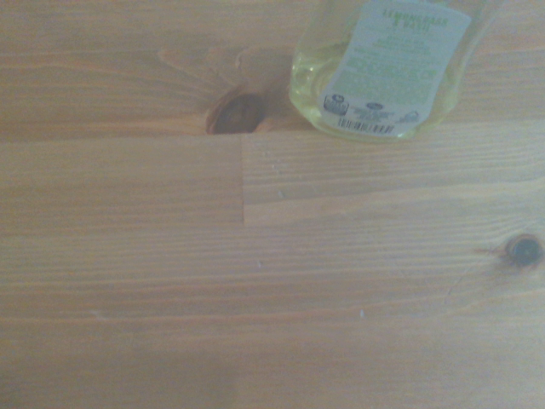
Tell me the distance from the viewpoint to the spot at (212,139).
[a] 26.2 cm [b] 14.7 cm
[a] 26.2 cm
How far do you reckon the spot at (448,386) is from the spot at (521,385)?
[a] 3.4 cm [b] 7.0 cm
[a] 3.4 cm
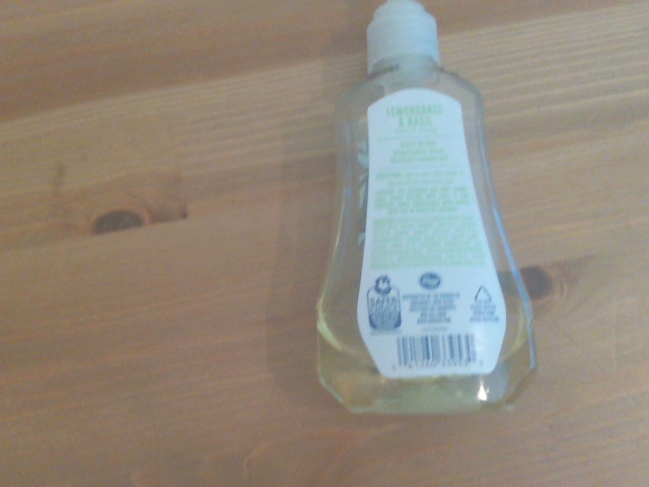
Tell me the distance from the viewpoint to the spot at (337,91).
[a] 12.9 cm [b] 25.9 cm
[b] 25.9 cm
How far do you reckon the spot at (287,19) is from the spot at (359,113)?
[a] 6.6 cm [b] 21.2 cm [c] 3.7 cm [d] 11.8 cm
[a] 6.6 cm
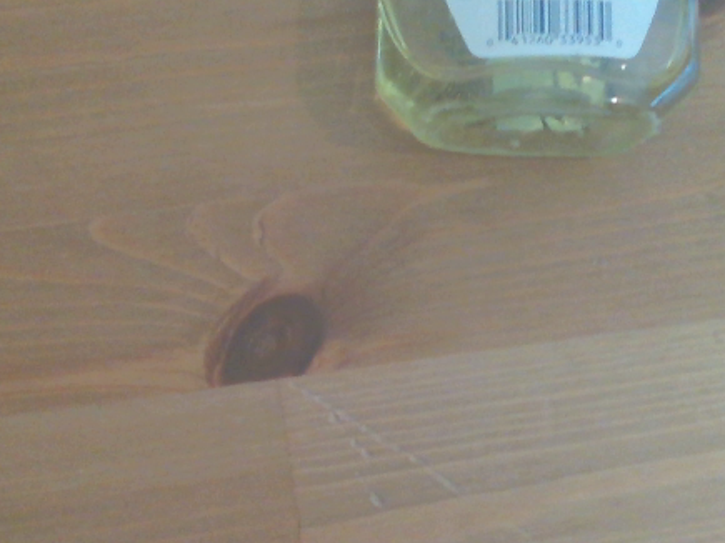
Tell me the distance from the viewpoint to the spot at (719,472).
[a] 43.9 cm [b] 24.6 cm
[b] 24.6 cm
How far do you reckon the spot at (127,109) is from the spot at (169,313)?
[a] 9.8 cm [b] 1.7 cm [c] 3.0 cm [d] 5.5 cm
[d] 5.5 cm
